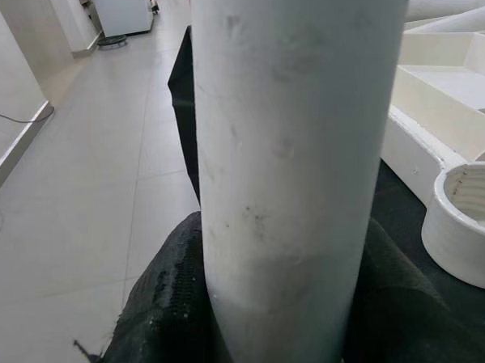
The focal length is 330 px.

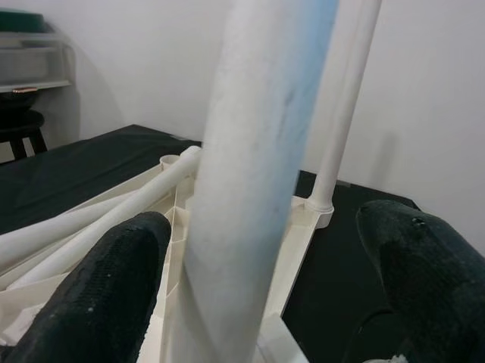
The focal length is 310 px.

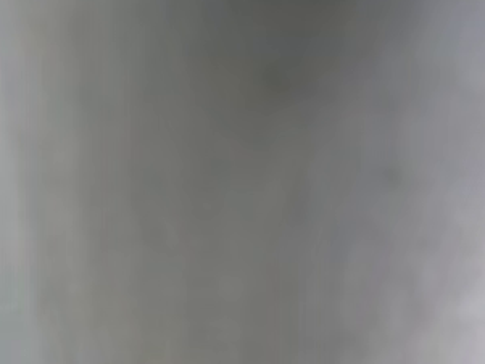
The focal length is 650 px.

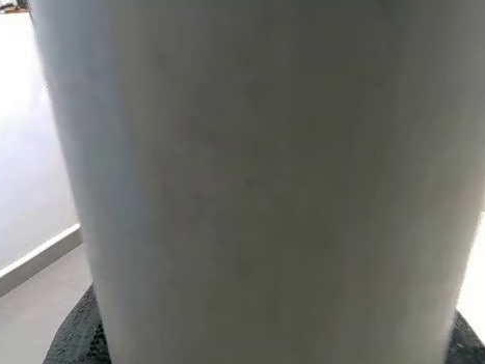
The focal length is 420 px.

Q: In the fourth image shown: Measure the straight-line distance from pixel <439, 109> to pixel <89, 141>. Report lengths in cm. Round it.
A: About 4 cm.
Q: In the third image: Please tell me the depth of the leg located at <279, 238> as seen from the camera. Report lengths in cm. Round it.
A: About 5 cm.
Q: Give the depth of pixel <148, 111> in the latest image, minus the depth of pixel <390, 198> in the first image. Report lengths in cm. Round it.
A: -23 cm.
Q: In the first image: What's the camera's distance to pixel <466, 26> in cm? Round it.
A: About 39 cm.
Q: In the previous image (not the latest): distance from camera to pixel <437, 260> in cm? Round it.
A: About 5 cm.
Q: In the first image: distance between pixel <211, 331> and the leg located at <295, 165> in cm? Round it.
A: About 4 cm.
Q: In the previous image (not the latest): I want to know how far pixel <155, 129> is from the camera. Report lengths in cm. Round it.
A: About 4 cm.
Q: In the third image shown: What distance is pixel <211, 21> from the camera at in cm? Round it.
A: About 4 cm.
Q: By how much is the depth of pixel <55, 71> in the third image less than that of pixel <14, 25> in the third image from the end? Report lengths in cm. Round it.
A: 76 cm.
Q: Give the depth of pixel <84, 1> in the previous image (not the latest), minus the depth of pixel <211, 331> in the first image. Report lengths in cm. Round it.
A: -2 cm.
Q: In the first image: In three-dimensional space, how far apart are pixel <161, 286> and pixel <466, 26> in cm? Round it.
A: About 49 cm.
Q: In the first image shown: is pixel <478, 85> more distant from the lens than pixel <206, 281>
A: Yes.
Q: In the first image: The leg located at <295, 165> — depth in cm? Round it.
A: About 5 cm.
